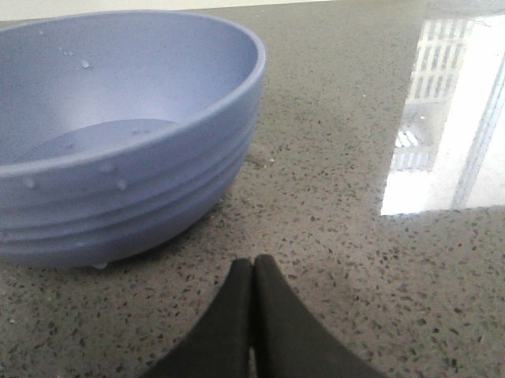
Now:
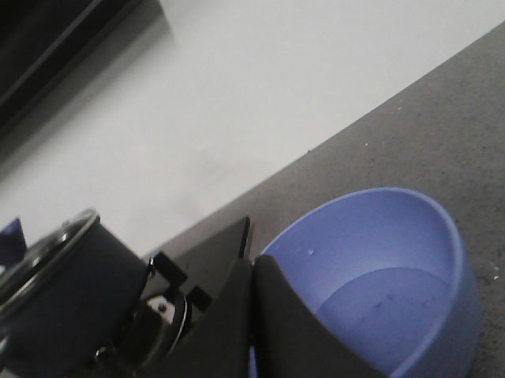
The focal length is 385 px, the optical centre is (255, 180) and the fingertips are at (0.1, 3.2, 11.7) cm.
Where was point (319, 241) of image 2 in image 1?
[101, 56]
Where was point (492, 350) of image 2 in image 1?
[231, 220]
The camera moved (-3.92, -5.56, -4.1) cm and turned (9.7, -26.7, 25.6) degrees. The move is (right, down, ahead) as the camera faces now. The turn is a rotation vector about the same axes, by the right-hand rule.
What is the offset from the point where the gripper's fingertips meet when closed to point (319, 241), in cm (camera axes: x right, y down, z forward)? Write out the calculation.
Same point in image 1: (101, 56)
Lens distortion: small
Without the rotation = (101, 56) rotated by (-9.7, 26.7, -25.6) degrees = (264, 163)
Disparity in y = 163 − 241 = -78 px
Pixels from centre = 163 − 180 = -17 px
Depth = (focal length × move down − pixels from centre × move ahead) / disparity = (385 × (-5.56) − (-17) × (-4.1)) / (-78) = (-2140.6 − 69.7) / (-78) = -2210.3 / (-78) = 28.3 cm
Right of the camera = (x − centre x) × depth / focal length = (319 − 255) × 28.3 / 385 = 4.7 cm
Down from the camera = (y − centre y) × depth / focal length = (241 − 180) × 28.3 / 385 = 4.5 cm
Offset = (right, down, depth) − fingertips = (4.7, 4.5, 28.3) − (0.1, 3.2, 11.7) = (4.6, 1.3, 16.6) cm
Between the fingers? no
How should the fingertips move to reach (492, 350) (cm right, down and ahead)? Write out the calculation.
Same point in image 1: (231, 220)
Lens distortion: small
Without the rotation = (231, 220) rotated by (-9.7, 26.7, -25.6) degrees = (455, 258)
Disparity in y = 258 − 350 = -92 px
Pixels from centre = 258 − 180 = 78 px
Depth = (focal length × move down − pixels from centre × move ahead) / disparity = (385 × (-5.56) − 78 × (-4.1)) / (-92) = (-2140.6 − (-319.8)) / (-92) = -1820.8 / (-92) = 19.8 cm
Right of the camera ≈ 12.1 cm
Down from the camera ≈ 8.6 cm
Offset = (right, down, depth) − fingertips = (12.1, 8.6, 19.8) − (0.1, 3.2, 11.7) = (12.0, 5.4, 8.1) cm
Between the fingers? no
